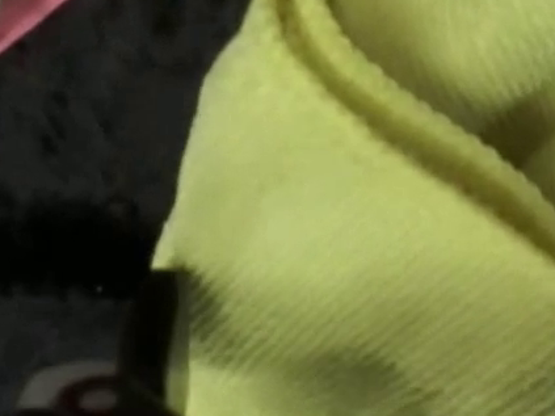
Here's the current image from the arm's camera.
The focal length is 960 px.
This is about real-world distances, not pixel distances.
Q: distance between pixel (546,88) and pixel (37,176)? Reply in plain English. Close to 10.8 cm.
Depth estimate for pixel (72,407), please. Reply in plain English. It's 11.3 cm away.
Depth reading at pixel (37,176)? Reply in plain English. 20.5 cm from the camera.
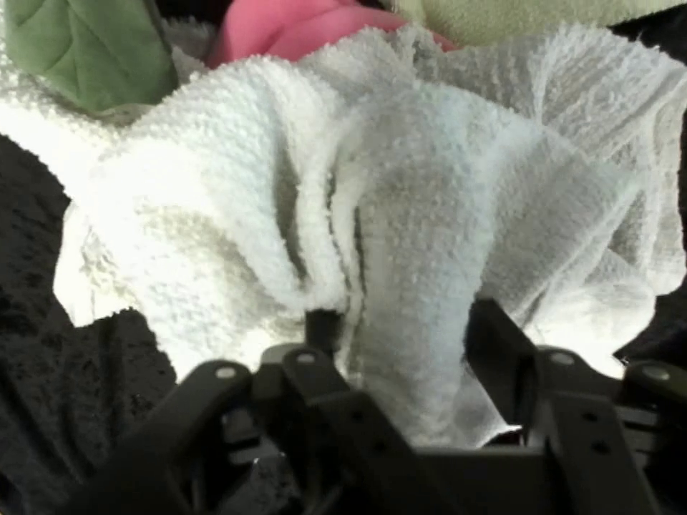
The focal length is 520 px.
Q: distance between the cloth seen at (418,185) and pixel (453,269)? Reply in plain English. Close to 2.3 cm.
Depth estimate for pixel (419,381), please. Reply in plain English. It's 13.4 cm away.
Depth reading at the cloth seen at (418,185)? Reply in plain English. 13.3 cm from the camera.
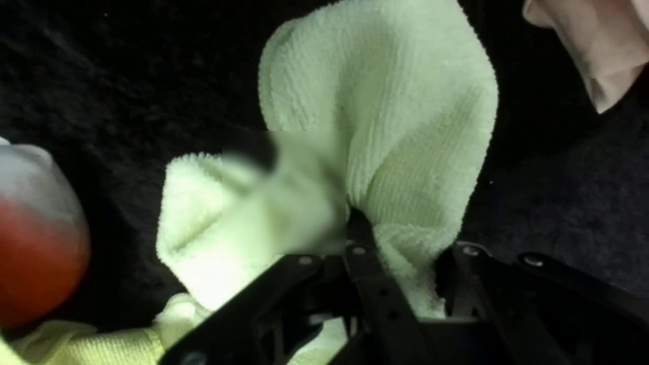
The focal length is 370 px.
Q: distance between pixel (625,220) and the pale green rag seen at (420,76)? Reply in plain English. Close to 13.2 cm.
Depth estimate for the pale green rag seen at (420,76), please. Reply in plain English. It's 12.8 cm away.
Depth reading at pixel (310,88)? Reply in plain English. 14.4 cm from the camera.
